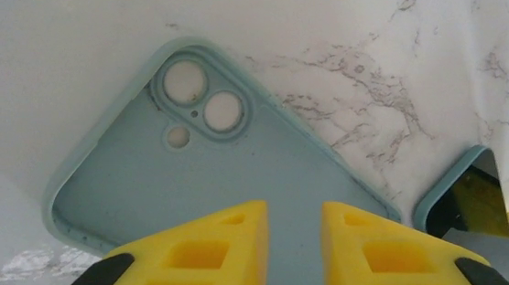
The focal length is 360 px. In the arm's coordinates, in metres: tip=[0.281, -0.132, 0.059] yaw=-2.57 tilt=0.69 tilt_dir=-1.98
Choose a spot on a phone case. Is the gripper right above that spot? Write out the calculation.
Phone case: at (124, 187)
Where the gripper would land: (225, 172)
Gap right in the picture ~ -0.035 m
Gap up in the picture ~ 0.001 m
Picture right, in the arm's axes = (cos(yaw), sin(yaw)) = (cos(-2.57), sin(-2.57)) = (-0.841, -0.541)
Picture up, in the arm's axes = (-sin(yaw), cos(yaw)) = (0.541, -0.841)
Move = gap right * picture right + gap up * picture up = -0.035 * (-0.841, -0.541) + 0.001 * (0.541, -0.841) = (0.030, 0.018) m
New position = tip + move = (0.281, -0.132) + (0.030, 0.018) = (0.311, -0.114) m
Length of the move = sqrt(0.030**2 + 0.018**2) = 0.035 m
Lined up (within 0.02 m)? 0.035 >= 0.02, so no
